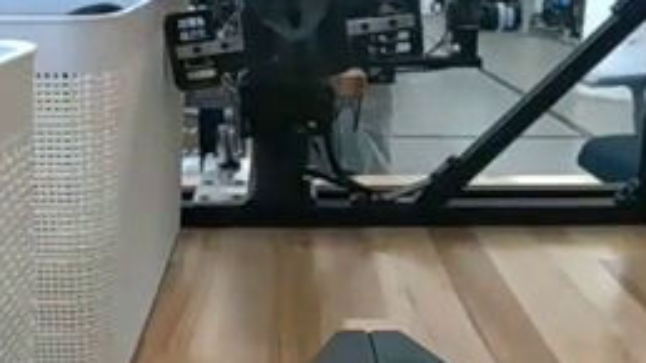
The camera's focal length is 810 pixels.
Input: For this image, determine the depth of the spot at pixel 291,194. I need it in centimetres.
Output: 75.8 cm
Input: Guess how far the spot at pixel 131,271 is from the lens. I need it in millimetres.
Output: 487 mm
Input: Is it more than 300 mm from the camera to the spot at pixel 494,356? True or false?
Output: true
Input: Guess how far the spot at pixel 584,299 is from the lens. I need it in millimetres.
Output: 613 mm
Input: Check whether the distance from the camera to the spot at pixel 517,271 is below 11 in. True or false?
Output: false
